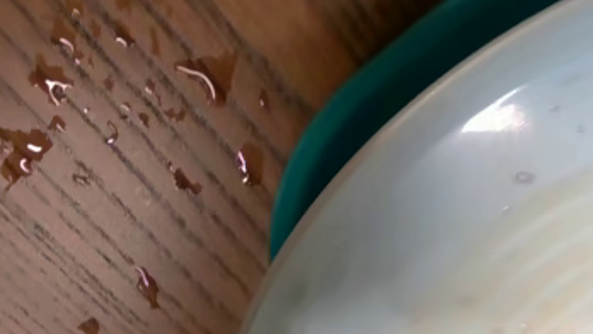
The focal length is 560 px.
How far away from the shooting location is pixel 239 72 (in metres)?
0.11

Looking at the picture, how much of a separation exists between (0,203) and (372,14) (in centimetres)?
9.1

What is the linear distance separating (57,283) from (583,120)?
0.12 meters

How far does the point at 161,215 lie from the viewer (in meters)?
0.12

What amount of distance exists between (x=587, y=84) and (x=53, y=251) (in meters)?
0.12

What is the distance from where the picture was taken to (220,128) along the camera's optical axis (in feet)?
0.38

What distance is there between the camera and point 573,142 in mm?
101

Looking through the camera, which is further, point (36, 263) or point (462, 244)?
point (36, 263)

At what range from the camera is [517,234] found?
10.8 centimetres

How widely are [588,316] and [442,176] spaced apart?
0.05m

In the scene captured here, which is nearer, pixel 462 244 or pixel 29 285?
pixel 462 244

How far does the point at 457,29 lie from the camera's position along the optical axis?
0.09 meters

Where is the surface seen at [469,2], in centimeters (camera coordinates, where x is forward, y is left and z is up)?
(9.1, -2.8, 2.6)

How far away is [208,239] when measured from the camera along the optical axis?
0.12 metres

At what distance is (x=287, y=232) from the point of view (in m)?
0.10

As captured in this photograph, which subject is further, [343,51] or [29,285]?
[29,285]

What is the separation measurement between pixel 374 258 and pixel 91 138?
0.06 meters

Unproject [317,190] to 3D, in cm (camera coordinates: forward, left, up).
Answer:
(10.1, -0.4, -0.4)

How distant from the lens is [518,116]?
99mm

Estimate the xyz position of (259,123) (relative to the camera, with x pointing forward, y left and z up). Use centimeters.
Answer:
(11.4, 0.8, 0.9)
